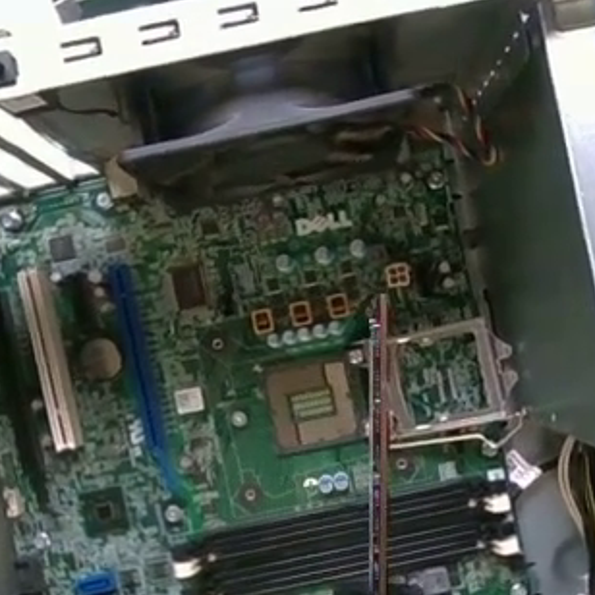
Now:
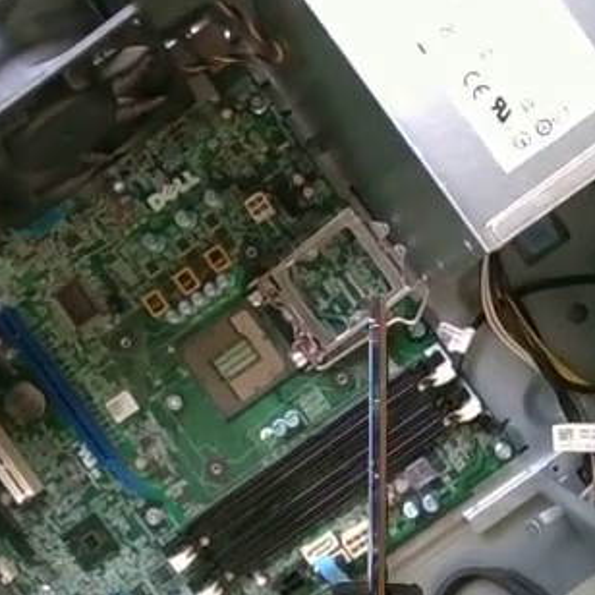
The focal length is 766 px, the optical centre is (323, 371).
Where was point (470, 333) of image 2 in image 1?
[536, 472]
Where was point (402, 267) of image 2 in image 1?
[507, 392]
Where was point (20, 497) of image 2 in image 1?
[60, 445]
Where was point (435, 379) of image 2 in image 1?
[489, 504]
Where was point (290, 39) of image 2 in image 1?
[517, 161]
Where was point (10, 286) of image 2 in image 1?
[133, 245]
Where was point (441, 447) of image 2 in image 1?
[464, 564]
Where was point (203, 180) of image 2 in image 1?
[355, 227]
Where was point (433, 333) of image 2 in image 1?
[502, 457]
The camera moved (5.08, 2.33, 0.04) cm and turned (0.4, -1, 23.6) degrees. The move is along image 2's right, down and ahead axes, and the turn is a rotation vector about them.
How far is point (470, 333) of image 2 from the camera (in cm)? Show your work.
Match in image 1: (536, 472)
Lens distortion: small
Corrected for the turn = (536, 472) rotated by (-0.4, 1, -23.6) degrees = (574, 381)
Disparity in x = 574 - 470 = 104 px
Pixels from centre = 574 - 323 = 251 px
Depth = (focal length * move right - pixels from centre * move ahead) / disparity = (766 * 5.08 - 251 * 0.04) / 104 = (3891.28 - 10.04) / 104 = 3881.24 / 104 = 37.3 cm
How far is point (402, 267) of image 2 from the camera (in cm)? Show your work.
Match in image 1: (507, 392)
Lens distortion: small
Corrected for the turn = (507, 392) rotated by (-0.4, 1, -23.6) degrees = (515, 319)
Disparity in x = 515 - 402 = 113 px
Pixels from centre = 515 - 323 = 192 px
Depth = (focal length * move right - pixels from centre * move ahead) / disparity = (766 * 5.08 - 192 * 0.04) / 113 = (3891.28 - 7.68) / 113 = 3883.6 / 113 = 34.4 cm
